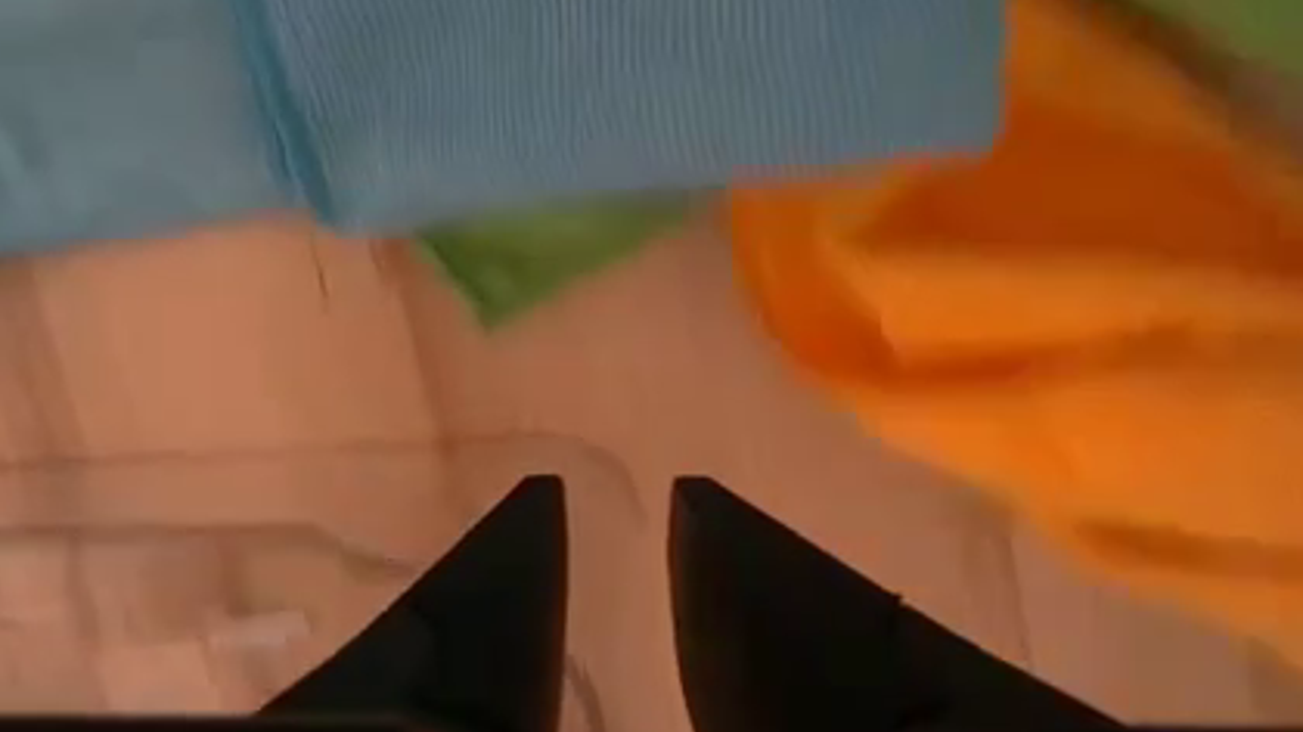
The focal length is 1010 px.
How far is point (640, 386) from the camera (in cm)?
25.3
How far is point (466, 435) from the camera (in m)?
0.268
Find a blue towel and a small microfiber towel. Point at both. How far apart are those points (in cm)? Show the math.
Blue towel: pixel (392, 10), depth ≈ 18.6 cm
Small microfiber towel: pixel (1115, 317), depth ≈ 19.7 cm
Gap across the image ≈ 15.2 cm
Depth gap = 19.7 − 18.6 = 1.1 cm
Straight-line distance = √(gap across the image² + depth gap²) = √(15.2² + 1.1²) = 15.2 cm
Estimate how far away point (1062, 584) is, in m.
0.238
